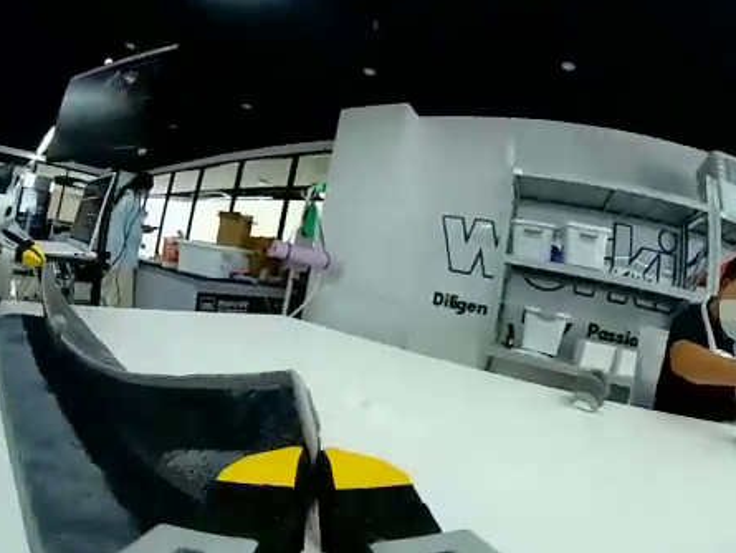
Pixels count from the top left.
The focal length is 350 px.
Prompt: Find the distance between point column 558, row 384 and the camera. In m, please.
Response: Approximately 2.144 meters.

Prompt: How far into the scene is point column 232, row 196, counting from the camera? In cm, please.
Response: Approximately 462.7 centimeters.

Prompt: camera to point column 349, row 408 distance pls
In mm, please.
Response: Approximately 524 millimeters.

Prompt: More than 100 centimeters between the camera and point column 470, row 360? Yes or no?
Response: Yes.

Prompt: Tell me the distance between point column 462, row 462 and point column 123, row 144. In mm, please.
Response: Approximately 1054 millimeters.

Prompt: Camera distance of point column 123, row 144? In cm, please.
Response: Approximately 74.0 centimeters.

